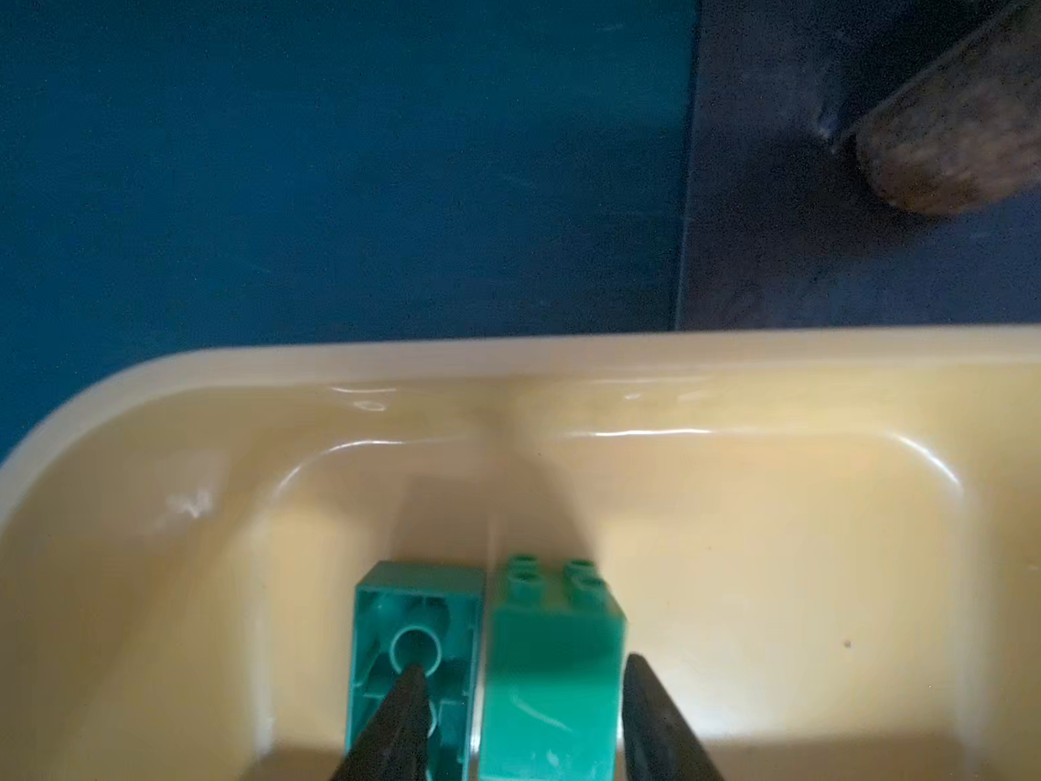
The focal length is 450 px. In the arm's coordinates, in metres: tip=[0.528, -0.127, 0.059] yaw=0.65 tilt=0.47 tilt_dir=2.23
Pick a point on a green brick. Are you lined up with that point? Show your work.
Green brick: pixel (550, 680)
Where the gripper would land: (516, 674)
Error right in the picture: about 0.007 m
Error up in the picture: about -0.002 m
Picture right, in the arm's axes = (cos(yaw), sin(yaw)) = (cos(0.65), sin(0.65)) = (0.796, 0.605)
Picture up, in the arm's axes = (-sin(yaw), cos(yaw)) = (-0.605, 0.796)
Move = error right * picture right + error up * picture up = 0.007 * (0.796, 0.605) + (-0.002) * (-0.605, 0.796) = (0.007, 0.003) m
Target = tip + move = (0.528, -0.127) + (0.007, 0.003) = (0.535, -0.124) m
Distance to move = sqrt(0.007^2 + 0.003^2) = 0.008 m
Lined up (within 0.02 m)? 0.008 < 0.02, so yes
